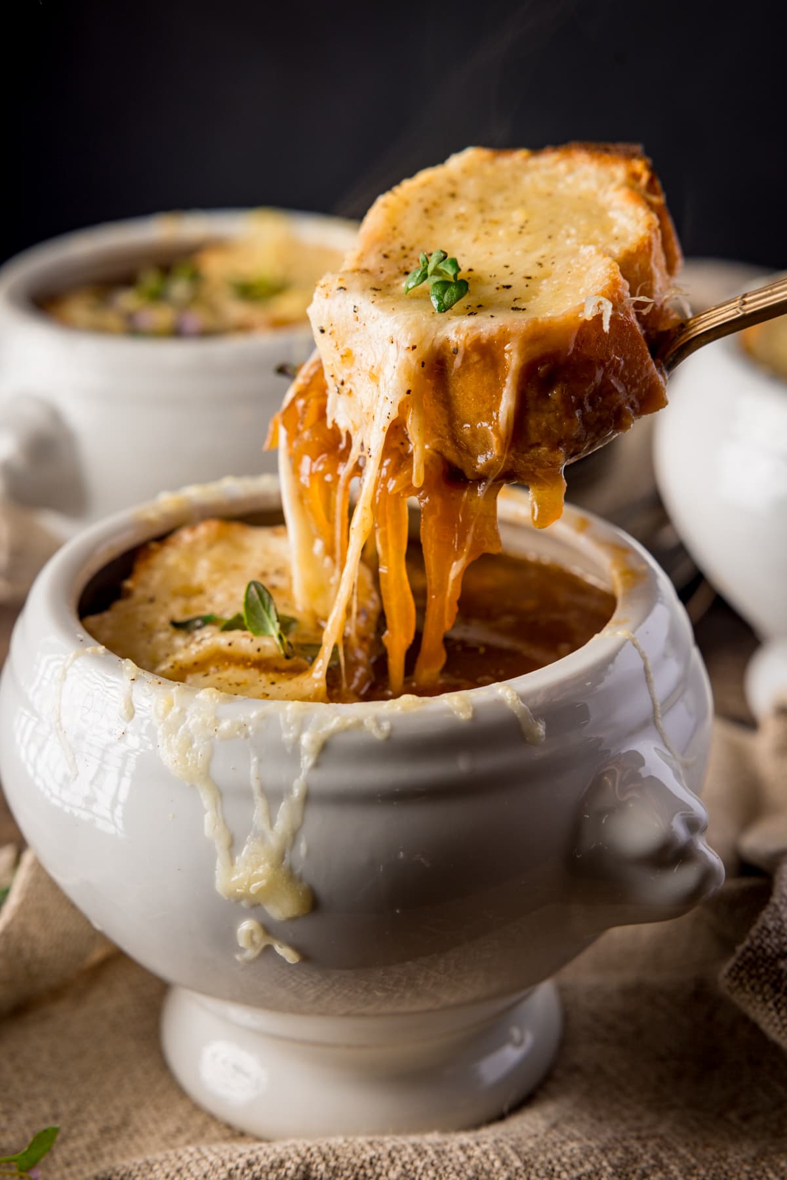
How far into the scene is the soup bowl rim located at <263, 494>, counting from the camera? about 40.7 cm
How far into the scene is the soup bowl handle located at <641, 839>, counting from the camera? about 33.1 cm
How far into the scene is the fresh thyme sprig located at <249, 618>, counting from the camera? about 35.9 cm
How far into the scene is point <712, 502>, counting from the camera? about 48.8 cm
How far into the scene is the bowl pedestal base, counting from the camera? about 37.0 cm
